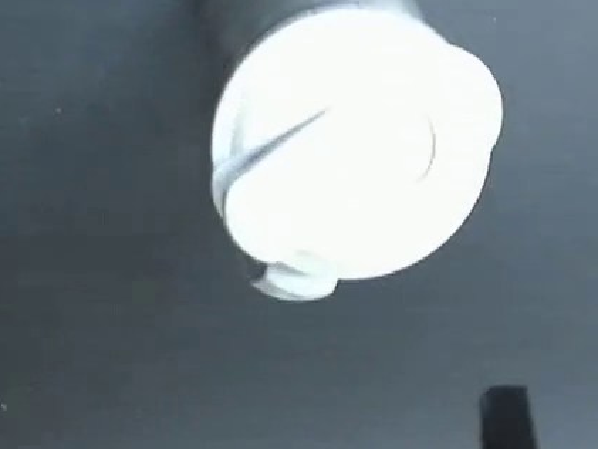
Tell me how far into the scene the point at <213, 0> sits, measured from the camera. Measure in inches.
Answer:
19.1 in.
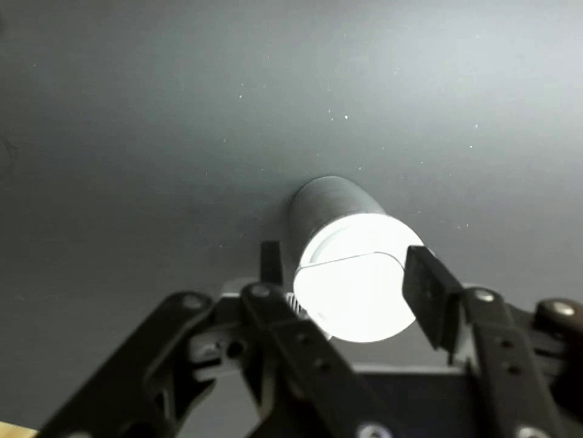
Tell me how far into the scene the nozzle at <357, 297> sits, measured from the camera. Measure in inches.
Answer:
11.4 in.
